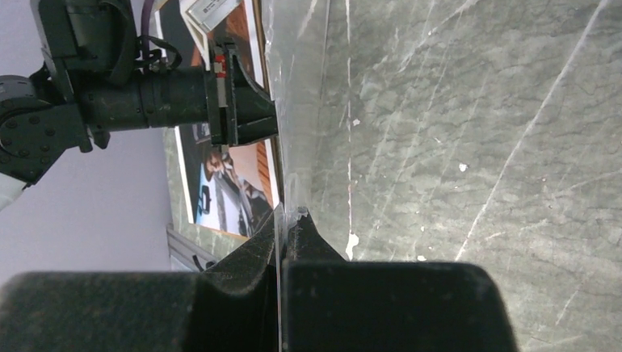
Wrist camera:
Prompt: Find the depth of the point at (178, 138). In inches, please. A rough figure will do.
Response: Estimated at 26 in.

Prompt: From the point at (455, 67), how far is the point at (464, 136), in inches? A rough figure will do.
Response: Somewhere around 2 in.

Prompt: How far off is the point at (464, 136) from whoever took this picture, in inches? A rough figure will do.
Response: 11 in.

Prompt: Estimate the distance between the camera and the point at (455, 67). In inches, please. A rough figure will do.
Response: Close to 11 in.

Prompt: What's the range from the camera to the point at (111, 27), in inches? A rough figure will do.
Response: The point at (111, 27) sits about 11 in away.

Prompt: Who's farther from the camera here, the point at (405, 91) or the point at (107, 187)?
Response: The point at (107, 187), it's more distant.

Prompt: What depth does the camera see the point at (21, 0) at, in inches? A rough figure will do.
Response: I'd say 22 in.

